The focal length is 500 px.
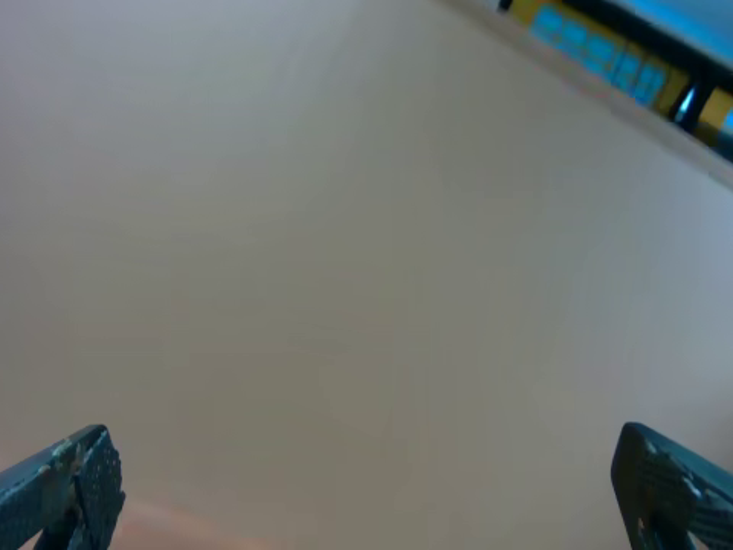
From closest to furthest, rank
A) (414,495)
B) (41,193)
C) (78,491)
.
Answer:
(78,491) → (41,193) → (414,495)

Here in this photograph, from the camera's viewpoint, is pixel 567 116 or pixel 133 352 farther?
pixel 567 116

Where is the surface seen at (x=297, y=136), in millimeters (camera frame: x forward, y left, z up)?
(645, 90, 180)

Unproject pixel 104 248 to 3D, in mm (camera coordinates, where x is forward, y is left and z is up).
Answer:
(607, 322, 33)

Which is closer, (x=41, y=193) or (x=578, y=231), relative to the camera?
(x=41, y=193)

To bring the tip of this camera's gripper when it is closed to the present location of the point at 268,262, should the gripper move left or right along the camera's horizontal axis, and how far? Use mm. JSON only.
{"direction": "left", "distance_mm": 127}

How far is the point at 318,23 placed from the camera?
2.111 feet

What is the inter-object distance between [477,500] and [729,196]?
61.1cm

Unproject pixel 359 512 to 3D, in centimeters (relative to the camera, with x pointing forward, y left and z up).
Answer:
(68.7, 1.0, -33.1)

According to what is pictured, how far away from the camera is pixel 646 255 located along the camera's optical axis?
74.8cm

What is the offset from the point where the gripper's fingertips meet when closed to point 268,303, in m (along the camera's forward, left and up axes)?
(0.553, 0.128, -0.003)

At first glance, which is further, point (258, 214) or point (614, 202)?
point (614, 202)

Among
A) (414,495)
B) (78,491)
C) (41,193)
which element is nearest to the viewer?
(78,491)

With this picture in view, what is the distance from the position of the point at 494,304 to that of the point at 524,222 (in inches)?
4.96

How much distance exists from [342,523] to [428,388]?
0.723 feet

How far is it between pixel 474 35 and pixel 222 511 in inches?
28.67

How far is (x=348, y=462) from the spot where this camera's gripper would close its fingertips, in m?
0.627

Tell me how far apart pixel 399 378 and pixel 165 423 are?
311 mm

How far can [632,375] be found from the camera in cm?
75.6

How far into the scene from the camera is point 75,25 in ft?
1.927

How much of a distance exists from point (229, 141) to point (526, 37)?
0.438 meters

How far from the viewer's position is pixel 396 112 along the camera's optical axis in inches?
26.32

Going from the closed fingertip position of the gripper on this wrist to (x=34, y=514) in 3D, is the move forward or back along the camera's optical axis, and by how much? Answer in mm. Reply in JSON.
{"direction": "back", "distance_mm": 23}

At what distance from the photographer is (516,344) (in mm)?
716

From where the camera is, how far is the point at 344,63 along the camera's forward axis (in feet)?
2.141

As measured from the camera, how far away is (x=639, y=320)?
752 millimetres

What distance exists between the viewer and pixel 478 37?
2.247 feet
